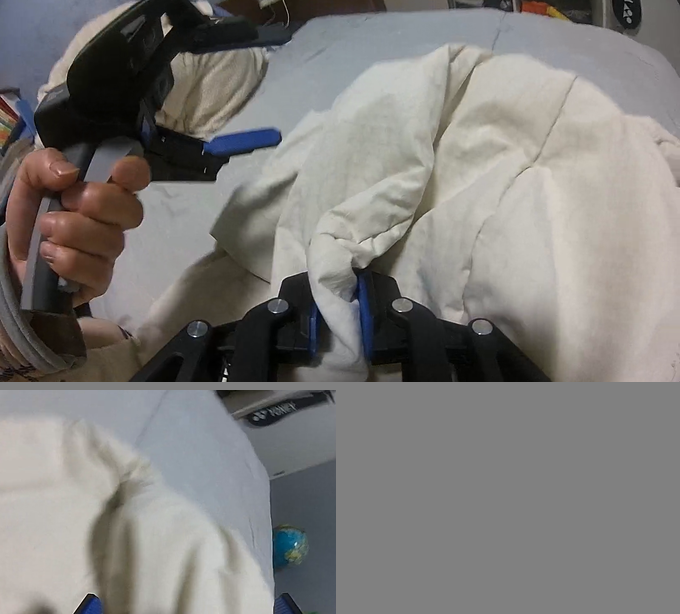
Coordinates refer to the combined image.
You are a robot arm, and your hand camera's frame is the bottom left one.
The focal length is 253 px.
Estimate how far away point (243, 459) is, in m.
0.827
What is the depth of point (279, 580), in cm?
177.6
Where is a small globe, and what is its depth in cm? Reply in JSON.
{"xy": [291, 545], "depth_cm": 149.1}
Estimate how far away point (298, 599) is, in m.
1.597
